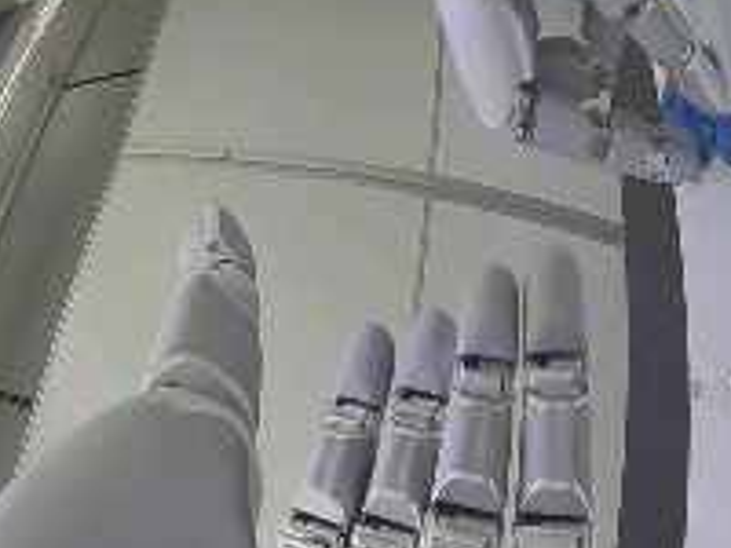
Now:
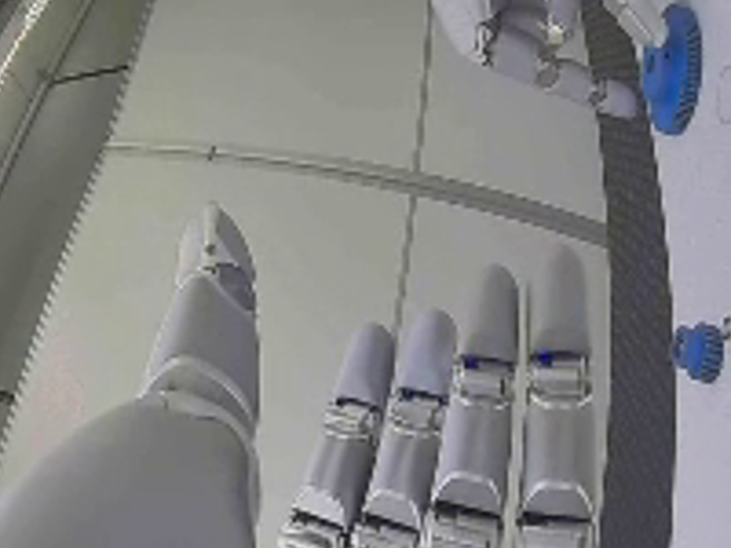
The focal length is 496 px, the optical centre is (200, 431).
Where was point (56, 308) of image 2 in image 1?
[74, 315]
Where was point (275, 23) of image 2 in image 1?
[287, 26]
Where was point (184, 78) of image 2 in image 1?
[197, 83]
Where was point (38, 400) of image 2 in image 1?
[56, 405]
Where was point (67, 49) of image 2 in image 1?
[78, 52]
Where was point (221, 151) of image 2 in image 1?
[234, 155]
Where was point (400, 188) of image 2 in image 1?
[412, 190]
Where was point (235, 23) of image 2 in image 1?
[247, 27]
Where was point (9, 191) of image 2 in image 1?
[23, 197]
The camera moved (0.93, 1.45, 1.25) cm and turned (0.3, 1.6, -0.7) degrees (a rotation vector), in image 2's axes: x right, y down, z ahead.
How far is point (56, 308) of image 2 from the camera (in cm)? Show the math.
Same point in image 1: (74, 315)
Lens distortion: too large to triangulate
Depth by eye ≈ 122.5 cm
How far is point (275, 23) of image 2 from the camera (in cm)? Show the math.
Same point in image 1: (287, 26)
Lens distortion: too large to triangulate
Depth by eye ≈ 117.4 cm
